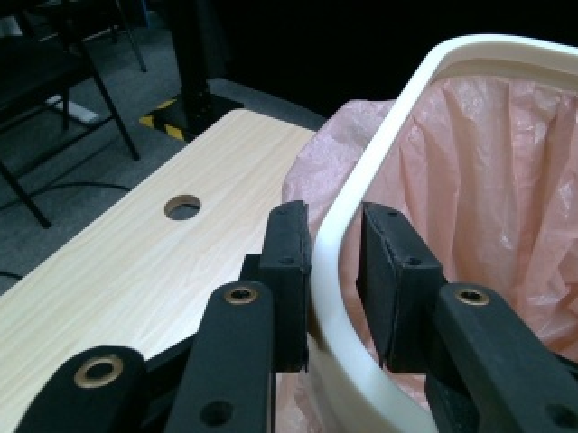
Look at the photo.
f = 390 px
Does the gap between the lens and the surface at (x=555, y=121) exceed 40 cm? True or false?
false
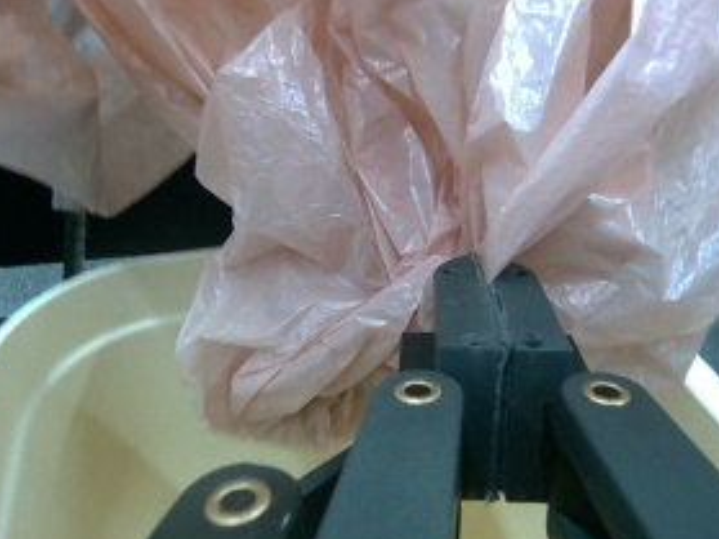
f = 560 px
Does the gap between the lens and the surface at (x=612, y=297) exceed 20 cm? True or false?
false
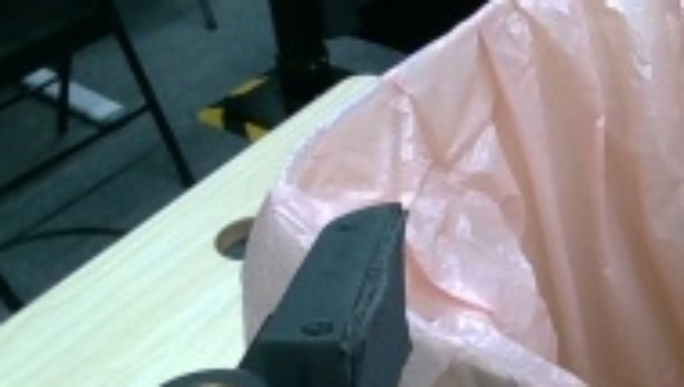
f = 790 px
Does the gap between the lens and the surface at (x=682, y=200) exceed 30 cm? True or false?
false
